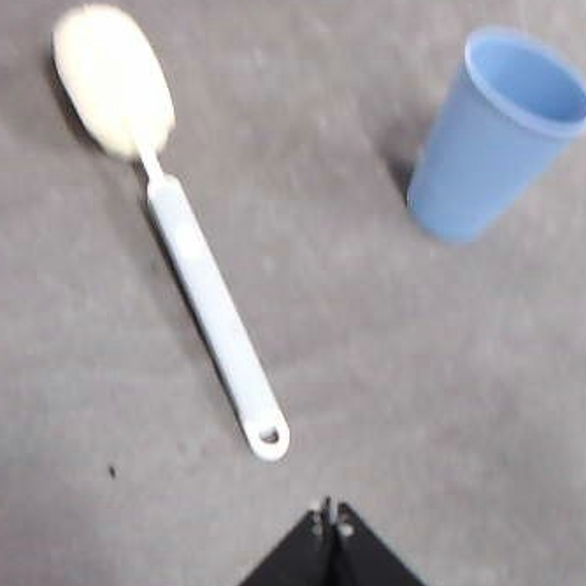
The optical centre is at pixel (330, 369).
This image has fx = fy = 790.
<question>Vector, fingertips to the cup, camera axes x right, y down, z forward, millimeters.</question>
<answer>83, -155, 340</answer>
<question>Estimate the offset from the camera to the handle in millimeters, expressed along x right, y down, z forward.</question>
<answer>-49, -13, 390</answer>
